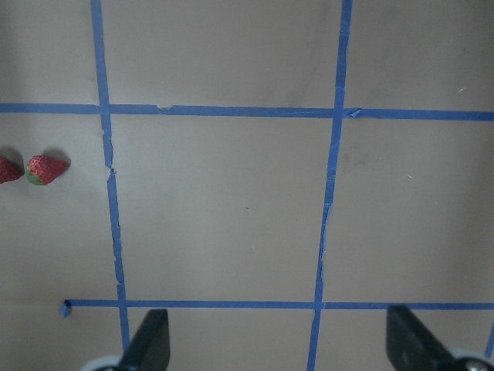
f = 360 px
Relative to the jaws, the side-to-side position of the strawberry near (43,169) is 22.2 cm left.
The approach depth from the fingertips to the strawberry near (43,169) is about 20.7 cm.
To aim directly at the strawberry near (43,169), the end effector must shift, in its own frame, up.
